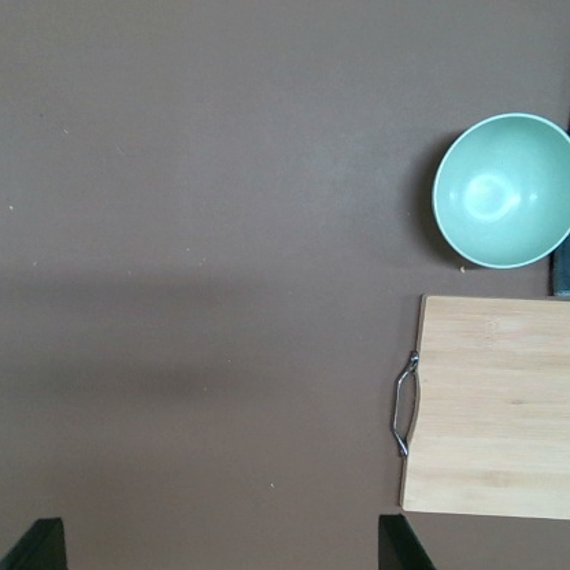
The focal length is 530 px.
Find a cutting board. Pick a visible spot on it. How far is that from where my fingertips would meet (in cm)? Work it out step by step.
Where the fingertips would meet: pixel (224, 524), depth ≈ 16.4 cm
Cutting board: pixel (528, 424), depth ≈ 55.3 cm
Forward = object depth − fingertip depth = 55.3 − 16.4 = 38.9 cm
Right of the fingertips ≈ 29.3 cm
Down from the fingertips ≈ 3.8 cm
Total distance = √(forward² + right² + down²) = √(38.9² + 29.3² + 3.8²) = 48.8 cm
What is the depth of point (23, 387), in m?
0.567
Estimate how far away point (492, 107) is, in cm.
50.3
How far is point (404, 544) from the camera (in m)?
0.129
